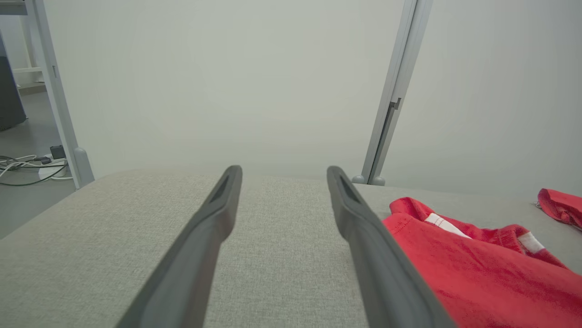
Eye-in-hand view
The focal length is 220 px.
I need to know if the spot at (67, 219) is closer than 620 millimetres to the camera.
yes
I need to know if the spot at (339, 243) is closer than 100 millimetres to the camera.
no
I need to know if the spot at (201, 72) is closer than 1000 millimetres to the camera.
yes
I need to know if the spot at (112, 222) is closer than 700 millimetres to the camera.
yes
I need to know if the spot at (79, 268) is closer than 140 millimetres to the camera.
no
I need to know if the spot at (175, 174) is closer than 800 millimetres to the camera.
yes
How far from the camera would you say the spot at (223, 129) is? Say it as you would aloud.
seven hundred one millimetres
